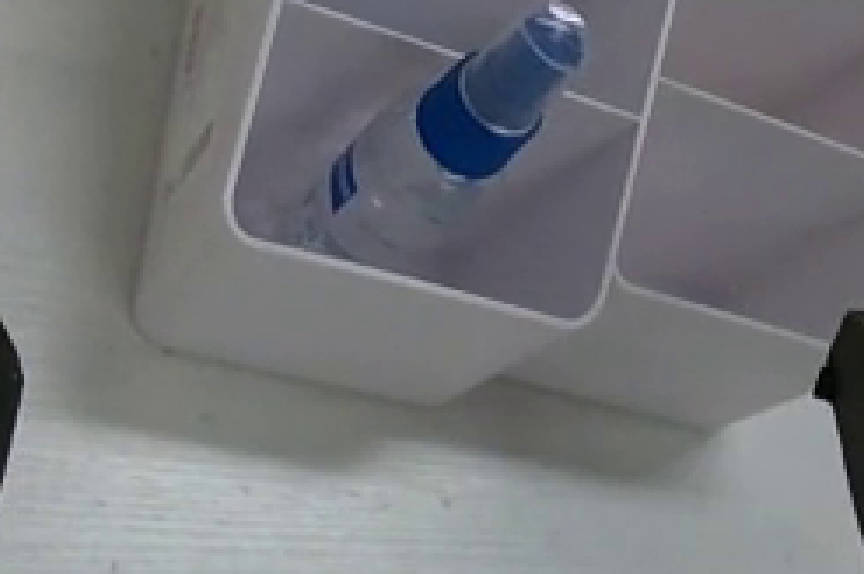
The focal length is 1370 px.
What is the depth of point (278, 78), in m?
0.312
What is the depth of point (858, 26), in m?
0.388
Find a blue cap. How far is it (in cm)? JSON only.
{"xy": [484, 103], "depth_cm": 27.3}
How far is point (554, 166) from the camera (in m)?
0.340
